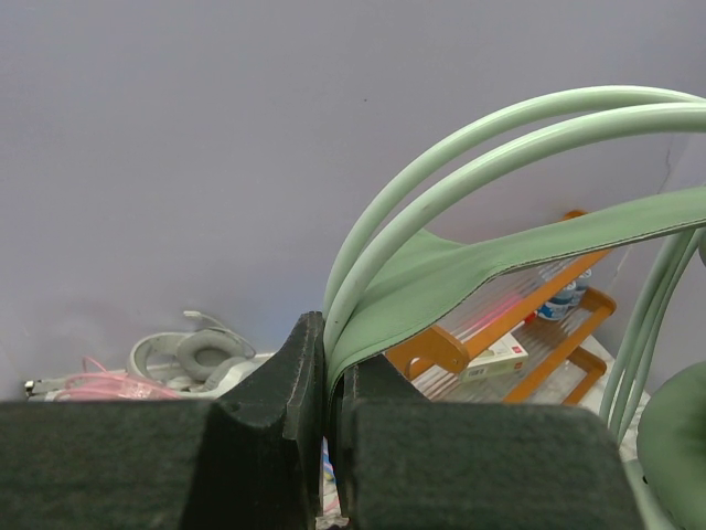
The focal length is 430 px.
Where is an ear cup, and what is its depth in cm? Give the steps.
Location: (202, 352)
Edges: (182, 367), (233, 336)
Size in the image = √((233 - 182)² + (367 - 336)²) = 60 px
Physical size ≈ 10.2 cm
Depth = focal length × physical size / size in the image = 430 × 10.2 / 60 = 73.1 cm
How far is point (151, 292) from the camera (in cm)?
70.6
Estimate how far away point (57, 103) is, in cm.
51.0
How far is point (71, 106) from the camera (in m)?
0.516
